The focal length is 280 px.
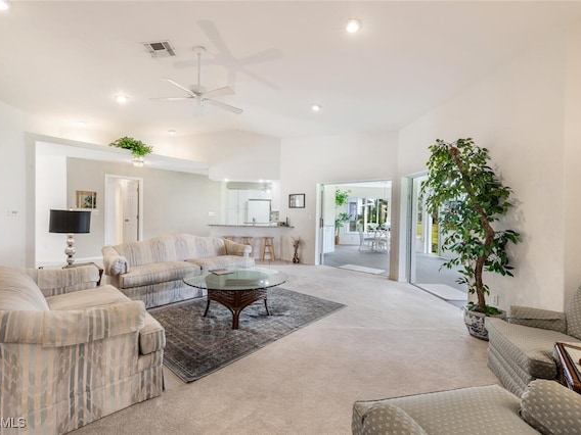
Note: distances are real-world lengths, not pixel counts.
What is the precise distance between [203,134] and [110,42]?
15.0 ft

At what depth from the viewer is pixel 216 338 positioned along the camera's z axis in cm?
284

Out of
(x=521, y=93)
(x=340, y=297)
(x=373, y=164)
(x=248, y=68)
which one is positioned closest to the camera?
(x=521, y=93)

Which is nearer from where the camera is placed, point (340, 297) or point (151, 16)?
point (151, 16)

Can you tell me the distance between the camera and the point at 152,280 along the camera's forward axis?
3.77m

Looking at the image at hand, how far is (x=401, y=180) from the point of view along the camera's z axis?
5.43 meters

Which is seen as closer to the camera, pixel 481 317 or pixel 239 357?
pixel 239 357

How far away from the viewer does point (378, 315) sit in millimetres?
3676

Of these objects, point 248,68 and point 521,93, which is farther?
point 248,68

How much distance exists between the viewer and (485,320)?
2.74m

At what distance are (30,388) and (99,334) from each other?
1.30ft

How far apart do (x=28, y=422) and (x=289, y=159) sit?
21.1ft

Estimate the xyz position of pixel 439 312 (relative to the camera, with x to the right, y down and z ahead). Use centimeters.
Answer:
(200, 129, 381)

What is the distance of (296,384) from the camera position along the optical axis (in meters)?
2.15

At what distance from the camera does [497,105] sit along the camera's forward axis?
3.26 metres

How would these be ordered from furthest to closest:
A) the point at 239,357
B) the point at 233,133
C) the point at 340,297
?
the point at 233,133, the point at 340,297, the point at 239,357

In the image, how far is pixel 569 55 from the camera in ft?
8.25

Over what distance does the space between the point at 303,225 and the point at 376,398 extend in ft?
16.8

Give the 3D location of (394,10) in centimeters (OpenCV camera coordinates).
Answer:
(88, -176, 240)

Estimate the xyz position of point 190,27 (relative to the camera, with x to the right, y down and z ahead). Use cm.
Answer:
(-99, -189, 274)

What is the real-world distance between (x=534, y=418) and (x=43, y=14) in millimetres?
4612

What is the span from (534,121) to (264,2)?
278 centimetres

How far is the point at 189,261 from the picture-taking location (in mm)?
4506
